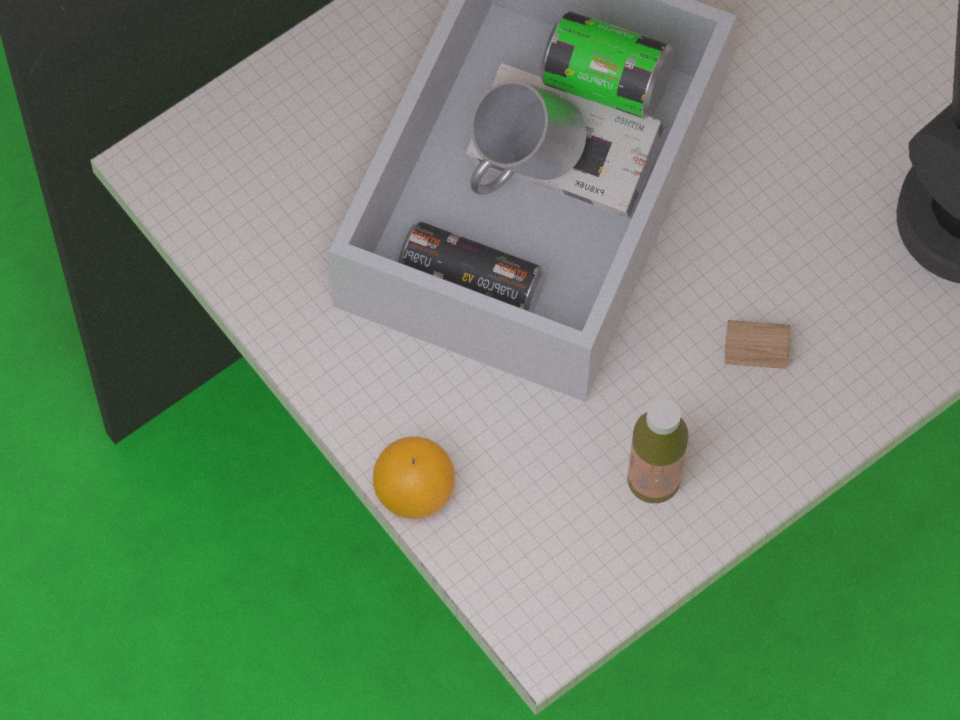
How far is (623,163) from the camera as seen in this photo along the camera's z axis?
296.5 cm

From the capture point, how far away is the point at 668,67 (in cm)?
295.0

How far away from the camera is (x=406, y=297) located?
2.895m

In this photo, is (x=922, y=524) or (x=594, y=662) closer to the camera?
(x=594, y=662)

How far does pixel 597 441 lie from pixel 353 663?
0.946m

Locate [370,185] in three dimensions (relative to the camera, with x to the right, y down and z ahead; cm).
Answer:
(-10.2, -16.2, 290.2)

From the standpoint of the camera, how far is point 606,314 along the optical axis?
9.355 ft

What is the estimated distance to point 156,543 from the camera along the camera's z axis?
12.631 ft

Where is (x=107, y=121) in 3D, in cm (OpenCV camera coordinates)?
(-38.7, -24.8, 323.7)

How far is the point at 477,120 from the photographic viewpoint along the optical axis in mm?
2917

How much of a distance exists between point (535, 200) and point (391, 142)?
18.1 centimetres

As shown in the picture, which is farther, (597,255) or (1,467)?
(1,467)

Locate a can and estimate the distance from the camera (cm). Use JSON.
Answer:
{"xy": [473, 265], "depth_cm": 294.1}

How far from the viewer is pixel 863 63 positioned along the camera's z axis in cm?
309.6

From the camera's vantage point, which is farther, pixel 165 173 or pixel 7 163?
pixel 7 163

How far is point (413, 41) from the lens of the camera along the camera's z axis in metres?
3.103

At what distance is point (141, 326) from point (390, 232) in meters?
0.745

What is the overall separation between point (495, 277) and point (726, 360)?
23.3 cm
